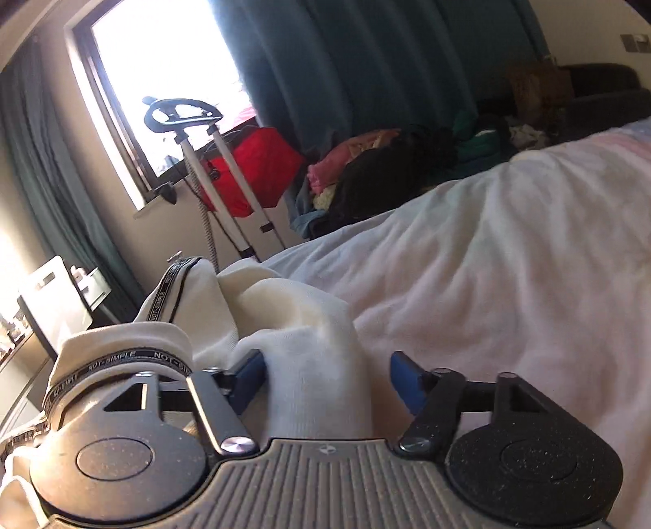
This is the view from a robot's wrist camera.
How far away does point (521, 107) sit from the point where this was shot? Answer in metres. 1.026m
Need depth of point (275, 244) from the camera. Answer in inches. 42.8in
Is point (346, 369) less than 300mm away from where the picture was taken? Yes
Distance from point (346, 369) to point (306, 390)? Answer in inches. 0.8in
